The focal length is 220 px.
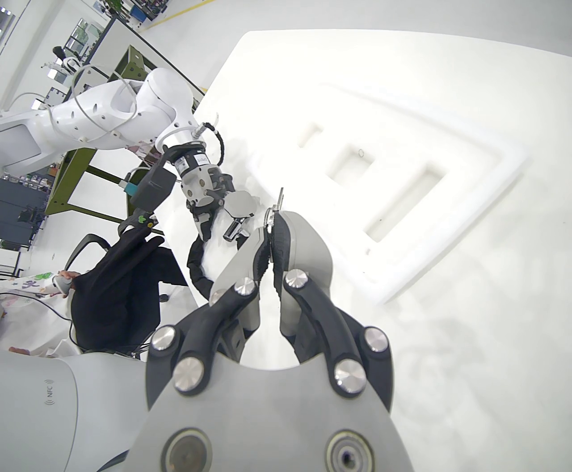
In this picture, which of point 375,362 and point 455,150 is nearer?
point 375,362

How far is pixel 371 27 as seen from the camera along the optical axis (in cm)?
111.3

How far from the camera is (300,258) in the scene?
0.097m

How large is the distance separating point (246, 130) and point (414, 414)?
1.767 feet

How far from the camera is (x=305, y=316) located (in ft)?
0.258

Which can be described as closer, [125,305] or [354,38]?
[354,38]

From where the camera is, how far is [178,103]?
1.111 ft

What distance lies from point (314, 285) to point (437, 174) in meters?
0.223

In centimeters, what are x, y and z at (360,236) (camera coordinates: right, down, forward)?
(9.9, 0.8, 24.9)

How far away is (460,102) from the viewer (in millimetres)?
241

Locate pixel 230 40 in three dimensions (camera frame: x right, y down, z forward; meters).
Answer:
(-0.471, -1.977, 2.135)

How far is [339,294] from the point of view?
281 millimetres

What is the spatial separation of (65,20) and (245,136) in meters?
6.798

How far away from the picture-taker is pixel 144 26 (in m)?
4.681

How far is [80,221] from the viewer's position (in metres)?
3.317

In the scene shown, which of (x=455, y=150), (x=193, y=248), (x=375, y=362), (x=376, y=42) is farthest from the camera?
(x=193, y=248)

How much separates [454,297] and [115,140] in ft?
1.721

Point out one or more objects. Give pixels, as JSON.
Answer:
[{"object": "small metal key", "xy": [278, 205]}]
